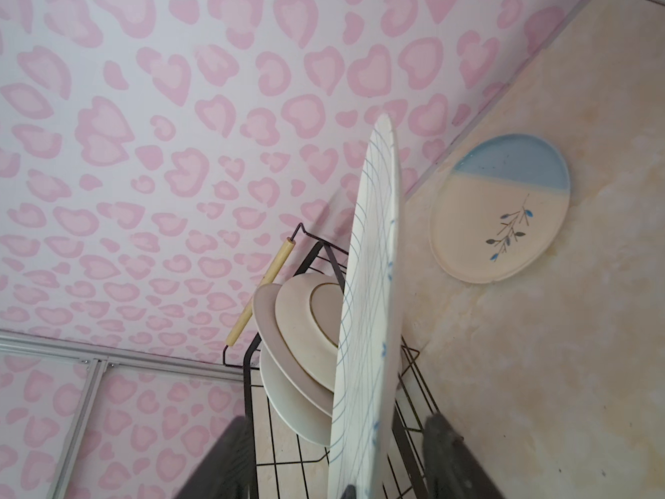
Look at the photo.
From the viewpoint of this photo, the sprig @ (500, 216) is 0.462 meters away.
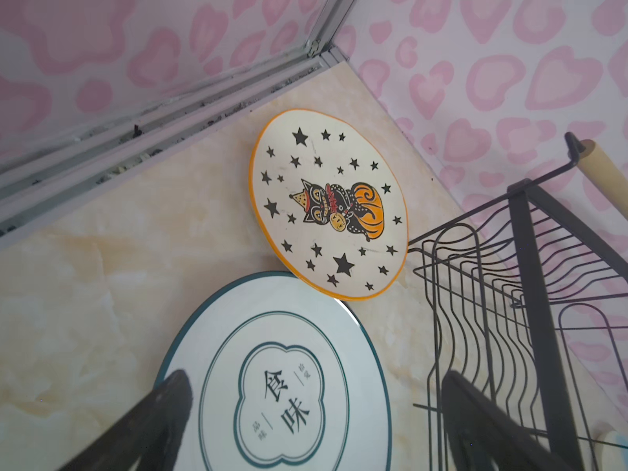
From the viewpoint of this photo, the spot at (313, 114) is 0.331 meters away.
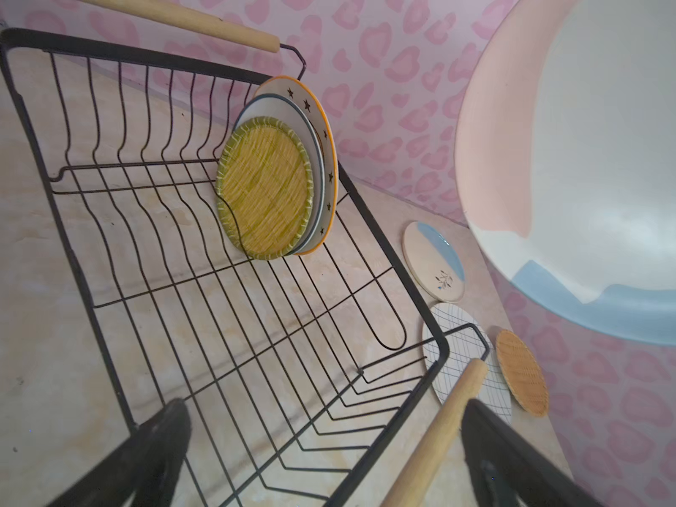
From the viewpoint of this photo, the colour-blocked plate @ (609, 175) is 0.204 meters away.
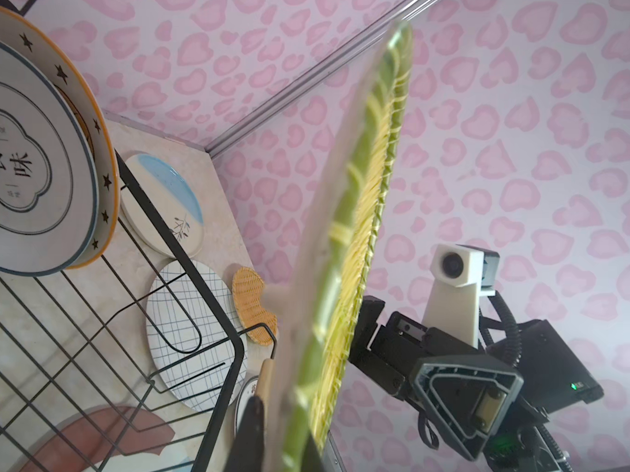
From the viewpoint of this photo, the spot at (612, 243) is 0.714 meters away.
